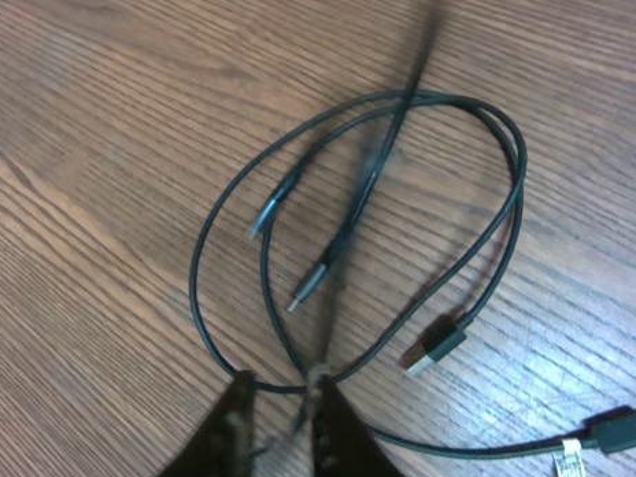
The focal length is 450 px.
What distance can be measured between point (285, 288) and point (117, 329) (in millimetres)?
99

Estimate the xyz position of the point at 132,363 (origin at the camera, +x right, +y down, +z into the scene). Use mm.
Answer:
(-102, 69, 237)

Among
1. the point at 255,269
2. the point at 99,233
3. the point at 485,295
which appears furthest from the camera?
the point at 99,233

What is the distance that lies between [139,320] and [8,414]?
9.6 cm

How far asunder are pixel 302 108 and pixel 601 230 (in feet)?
0.530

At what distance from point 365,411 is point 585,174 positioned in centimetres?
15.5

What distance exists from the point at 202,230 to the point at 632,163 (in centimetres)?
21.7

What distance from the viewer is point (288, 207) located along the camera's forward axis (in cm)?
24.2

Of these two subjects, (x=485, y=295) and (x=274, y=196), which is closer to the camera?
(x=485, y=295)

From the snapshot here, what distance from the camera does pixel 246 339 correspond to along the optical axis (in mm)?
230

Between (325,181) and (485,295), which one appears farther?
(325,181)

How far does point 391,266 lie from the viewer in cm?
22.7

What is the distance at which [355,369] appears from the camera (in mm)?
217

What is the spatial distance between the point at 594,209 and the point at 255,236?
16.6cm

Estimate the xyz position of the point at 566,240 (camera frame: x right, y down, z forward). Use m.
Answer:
(0.117, 0.001, 0.216)

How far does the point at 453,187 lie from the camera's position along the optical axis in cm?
23.0

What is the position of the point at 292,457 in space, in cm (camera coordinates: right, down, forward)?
(-1.2, 10.6, 21.4)

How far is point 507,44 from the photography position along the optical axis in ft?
0.790

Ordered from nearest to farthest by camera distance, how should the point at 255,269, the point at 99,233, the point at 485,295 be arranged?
1. the point at 485,295
2. the point at 255,269
3. the point at 99,233

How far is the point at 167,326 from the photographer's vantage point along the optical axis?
0.238 metres

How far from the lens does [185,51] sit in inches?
10.79

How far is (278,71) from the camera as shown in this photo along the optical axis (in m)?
0.260
